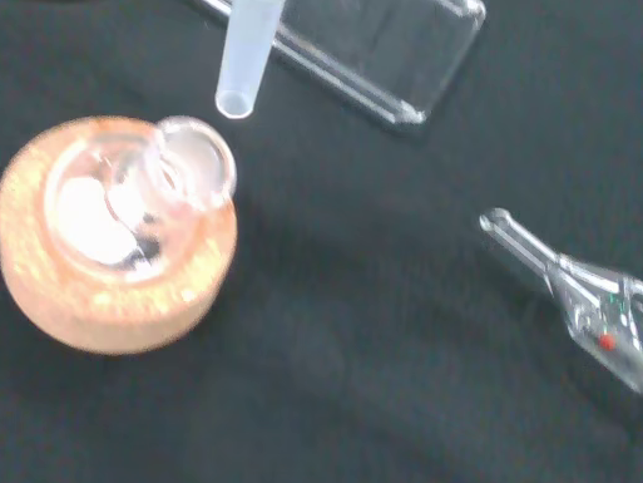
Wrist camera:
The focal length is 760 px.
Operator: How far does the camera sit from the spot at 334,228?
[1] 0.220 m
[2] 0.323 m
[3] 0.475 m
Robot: 2
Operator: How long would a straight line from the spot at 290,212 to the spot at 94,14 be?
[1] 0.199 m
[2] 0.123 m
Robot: 2
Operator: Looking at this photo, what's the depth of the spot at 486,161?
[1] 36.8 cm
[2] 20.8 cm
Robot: 1
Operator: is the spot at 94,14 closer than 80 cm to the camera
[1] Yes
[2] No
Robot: 1
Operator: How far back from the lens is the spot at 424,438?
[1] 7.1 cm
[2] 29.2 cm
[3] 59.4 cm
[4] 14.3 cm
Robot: 2
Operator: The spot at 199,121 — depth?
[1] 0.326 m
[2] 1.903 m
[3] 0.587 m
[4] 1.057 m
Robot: 1
